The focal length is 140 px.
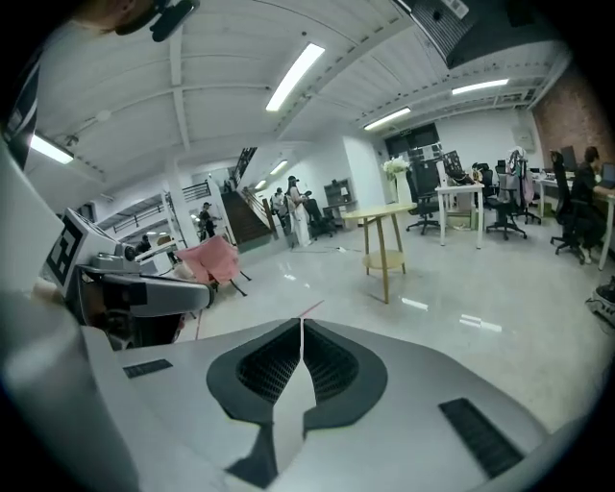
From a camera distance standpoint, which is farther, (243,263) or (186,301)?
(243,263)

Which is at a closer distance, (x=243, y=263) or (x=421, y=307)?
(x=421, y=307)

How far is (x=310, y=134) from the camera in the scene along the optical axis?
3.37 meters

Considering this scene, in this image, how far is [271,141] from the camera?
2.96 metres

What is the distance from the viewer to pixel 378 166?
3.81 metres

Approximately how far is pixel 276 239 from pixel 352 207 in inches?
80.77

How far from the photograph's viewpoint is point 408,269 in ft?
4.38

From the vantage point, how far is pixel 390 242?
211.2 centimetres

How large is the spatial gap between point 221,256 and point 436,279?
88.72 inches

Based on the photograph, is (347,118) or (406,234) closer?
(406,234)

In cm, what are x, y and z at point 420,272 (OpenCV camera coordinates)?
(115.7, 24.1, 122.0)

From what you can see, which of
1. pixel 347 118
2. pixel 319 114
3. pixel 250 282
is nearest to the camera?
pixel 250 282

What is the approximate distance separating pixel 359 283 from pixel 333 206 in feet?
8.83

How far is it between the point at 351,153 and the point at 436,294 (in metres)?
3.61

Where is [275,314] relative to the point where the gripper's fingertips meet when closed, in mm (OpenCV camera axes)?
(-266, 574, 1185)

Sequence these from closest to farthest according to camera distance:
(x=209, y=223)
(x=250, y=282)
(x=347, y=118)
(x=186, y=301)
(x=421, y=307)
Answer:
(x=186, y=301) → (x=421, y=307) → (x=250, y=282) → (x=347, y=118) → (x=209, y=223)

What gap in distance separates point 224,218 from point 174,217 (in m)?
2.32

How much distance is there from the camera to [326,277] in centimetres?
172.4

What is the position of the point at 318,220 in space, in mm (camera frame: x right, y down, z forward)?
(353, -692, 3575)

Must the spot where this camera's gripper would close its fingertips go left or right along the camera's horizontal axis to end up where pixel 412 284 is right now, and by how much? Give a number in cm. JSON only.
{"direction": "right", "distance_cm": 97.4}

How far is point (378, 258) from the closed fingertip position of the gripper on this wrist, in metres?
1.28

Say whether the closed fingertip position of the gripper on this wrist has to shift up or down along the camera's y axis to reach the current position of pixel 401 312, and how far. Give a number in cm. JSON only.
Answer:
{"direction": "down", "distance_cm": 41.2}

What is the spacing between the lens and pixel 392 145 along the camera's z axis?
3818mm

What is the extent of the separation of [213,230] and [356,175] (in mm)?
4513

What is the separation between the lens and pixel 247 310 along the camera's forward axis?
1449mm

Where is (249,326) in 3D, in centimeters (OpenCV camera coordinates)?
(-50.3, 71.5, 119.8)

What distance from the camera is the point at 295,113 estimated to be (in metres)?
2.20
